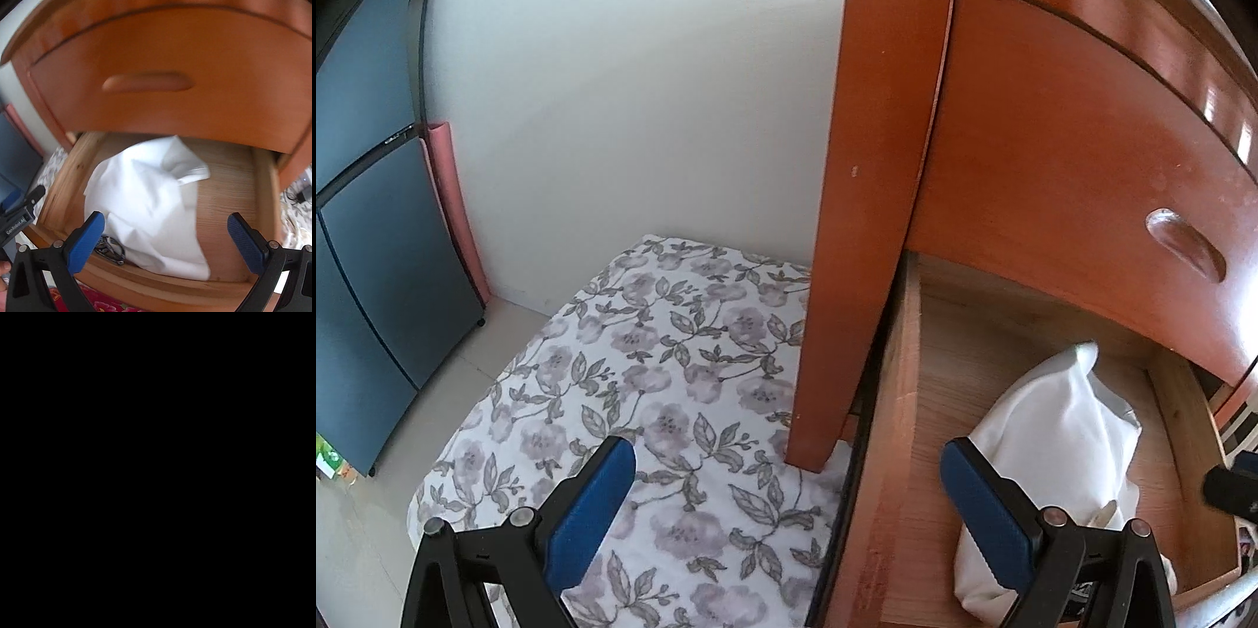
(1) What's the distance from my viewpoint to point (273, 166) in millimetres? Return JSON.
Solution: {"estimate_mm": 171}
(2) How far is the recessed handle at (147, 81) from where the picture was taken in millimetres? Return JSON.
Solution: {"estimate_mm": 135}
(3) how far away is the crumpled white garment at (147, 204) from the recessed handle at (147, 81)
In millimetres, please. Return JSON.
Solution: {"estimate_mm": 157}
(4) Given 80mm, is point (228, 244) nearer the camera than that? Return JSON.
Solution: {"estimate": false}
(5) camera distance: point (170, 125) less than the crumpled white garment at (147, 204)? Return JSON.
Solution: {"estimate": true}
(6) What is the distance between the camera and the open drawer at (229, 192) in millimetres? Return JSON.
Solution: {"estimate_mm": 226}
(7) Say which is nearer to the lens: point (171, 194) or point (134, 89). Return JSON.
Solution: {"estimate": "point (134, 89)"}
